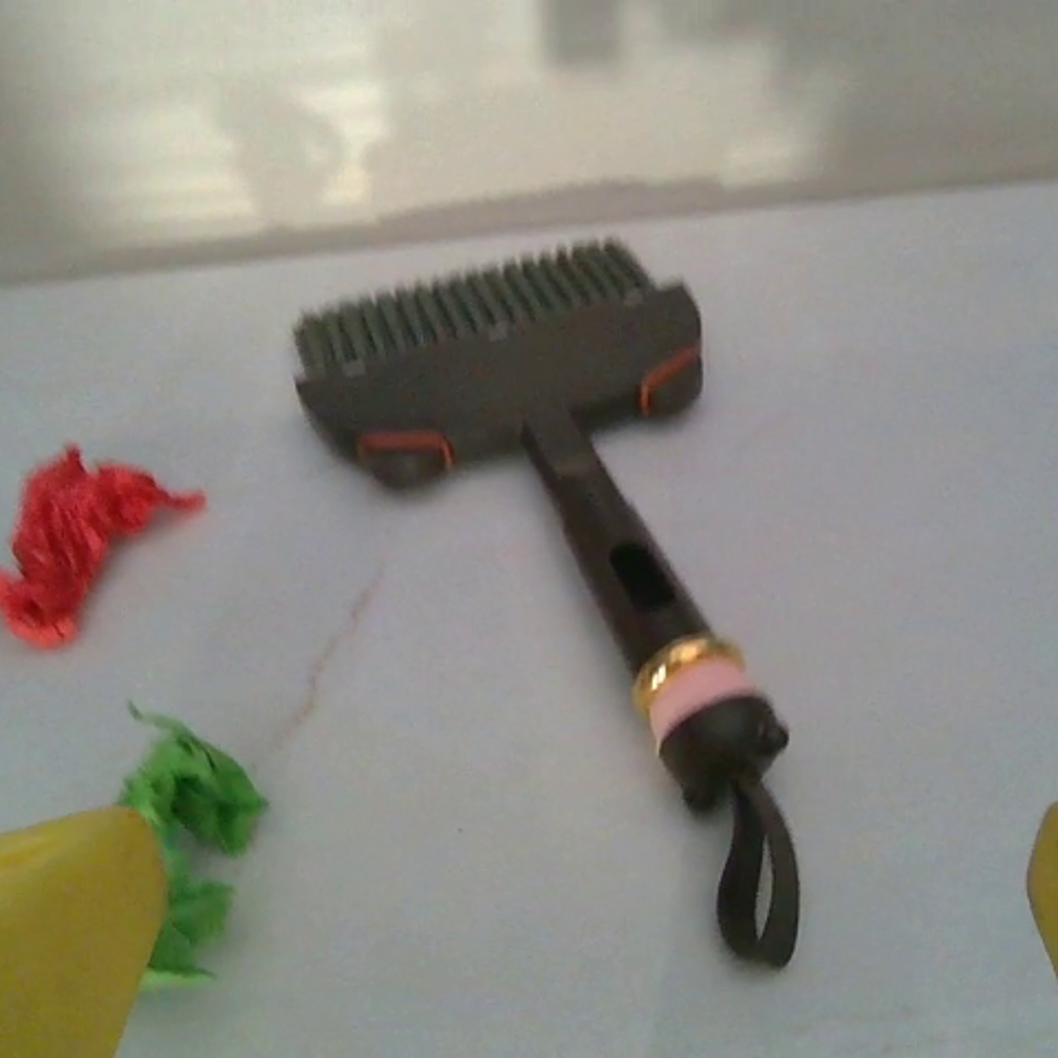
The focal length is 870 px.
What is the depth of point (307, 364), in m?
0.33
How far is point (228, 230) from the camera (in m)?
0.45
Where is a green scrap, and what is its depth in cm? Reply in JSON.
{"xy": [179, 814], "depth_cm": 20.2}
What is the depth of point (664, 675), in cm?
20.8
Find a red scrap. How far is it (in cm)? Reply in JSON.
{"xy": [71, 538], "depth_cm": 26.7}
